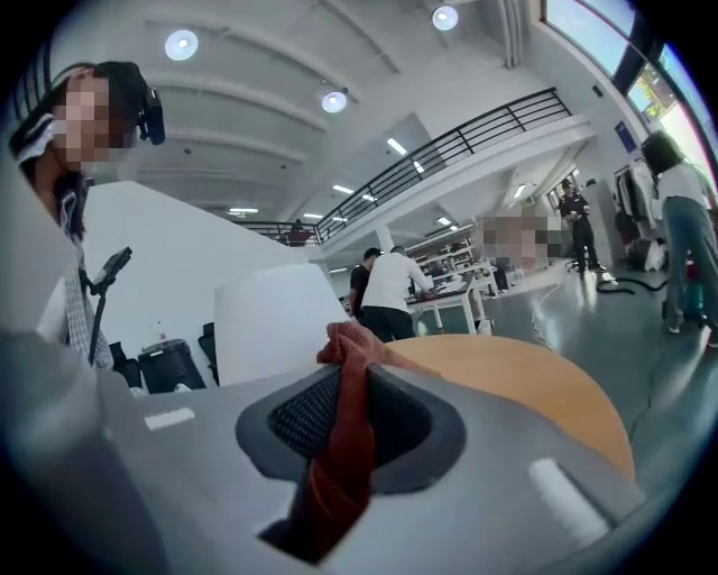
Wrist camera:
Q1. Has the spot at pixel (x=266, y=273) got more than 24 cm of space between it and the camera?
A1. No.

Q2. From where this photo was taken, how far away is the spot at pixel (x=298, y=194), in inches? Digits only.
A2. 211.2

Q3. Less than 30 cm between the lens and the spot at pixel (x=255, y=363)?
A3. Yes.

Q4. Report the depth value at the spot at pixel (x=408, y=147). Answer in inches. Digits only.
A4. 155.6

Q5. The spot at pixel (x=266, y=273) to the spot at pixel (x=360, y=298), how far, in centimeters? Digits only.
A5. 156.3

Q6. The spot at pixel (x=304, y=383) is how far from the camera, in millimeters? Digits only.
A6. 74

